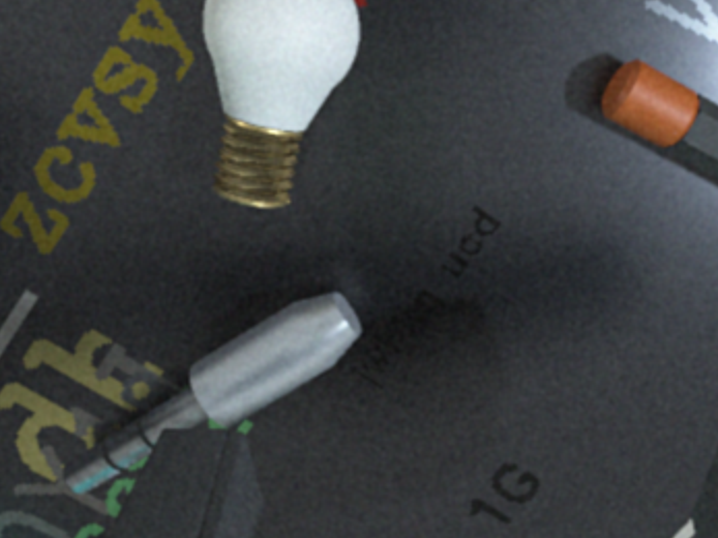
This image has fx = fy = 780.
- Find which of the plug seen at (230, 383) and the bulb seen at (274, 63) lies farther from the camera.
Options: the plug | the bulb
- the plug
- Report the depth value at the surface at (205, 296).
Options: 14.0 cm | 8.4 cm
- 14.0 cm
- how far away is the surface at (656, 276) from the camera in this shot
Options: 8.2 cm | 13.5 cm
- 13.5 cm
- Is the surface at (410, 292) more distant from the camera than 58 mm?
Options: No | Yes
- Yes
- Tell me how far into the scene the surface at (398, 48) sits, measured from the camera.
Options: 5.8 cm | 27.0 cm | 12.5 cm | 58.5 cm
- 12.5 cm
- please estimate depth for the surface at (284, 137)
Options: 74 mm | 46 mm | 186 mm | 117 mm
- 117 mm
